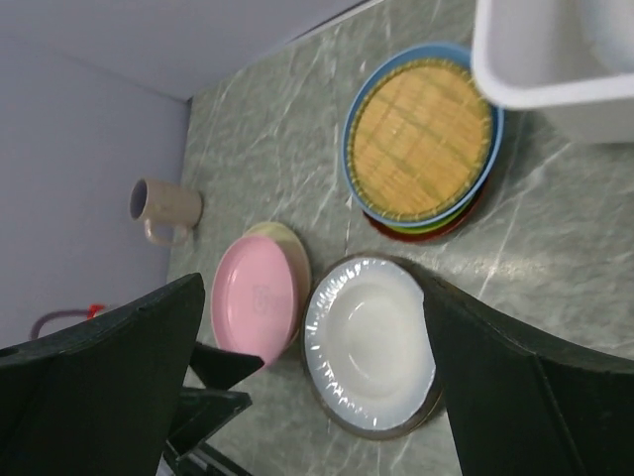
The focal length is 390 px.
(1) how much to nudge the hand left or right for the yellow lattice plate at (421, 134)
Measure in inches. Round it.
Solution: 4 in to the right to line up with the yellow lattice plate at (421, 134).
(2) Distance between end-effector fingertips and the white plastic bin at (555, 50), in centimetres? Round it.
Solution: 31 cm from the fingertips.
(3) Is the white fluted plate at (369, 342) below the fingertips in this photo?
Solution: Yes.
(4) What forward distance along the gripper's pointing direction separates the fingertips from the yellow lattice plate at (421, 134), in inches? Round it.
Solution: Approx. 11 in.
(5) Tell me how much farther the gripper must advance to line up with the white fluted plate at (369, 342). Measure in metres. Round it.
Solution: 0.12 m along the approach axis.
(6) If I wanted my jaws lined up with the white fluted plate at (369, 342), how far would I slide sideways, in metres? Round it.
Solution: 0.06 m to the right, more or less.
